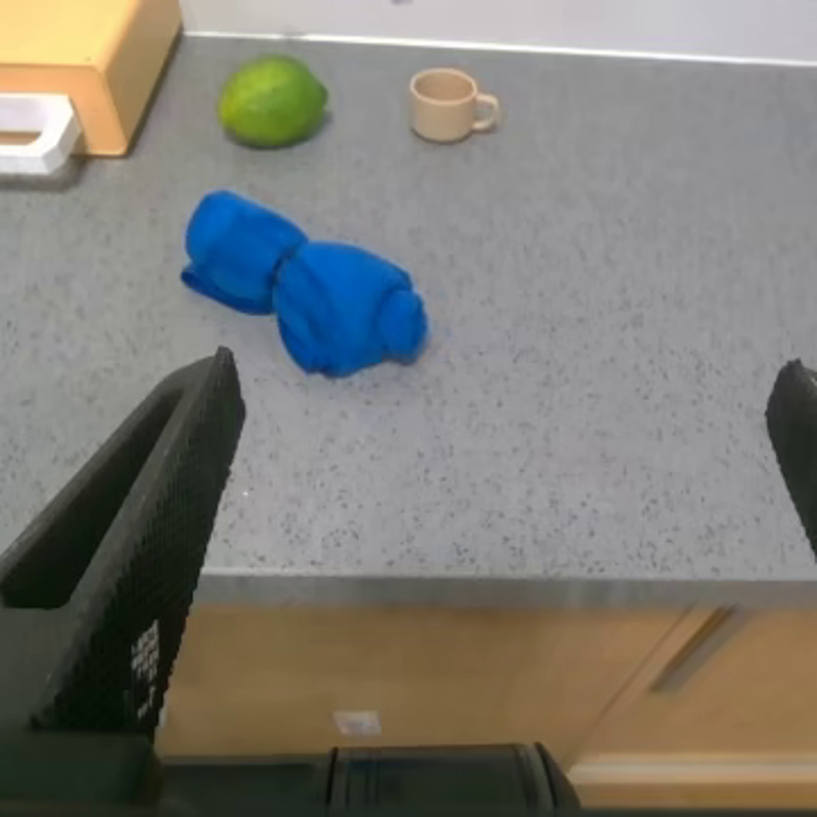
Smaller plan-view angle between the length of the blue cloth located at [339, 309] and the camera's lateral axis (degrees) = 37
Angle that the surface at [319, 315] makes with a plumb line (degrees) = 40
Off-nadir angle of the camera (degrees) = 37
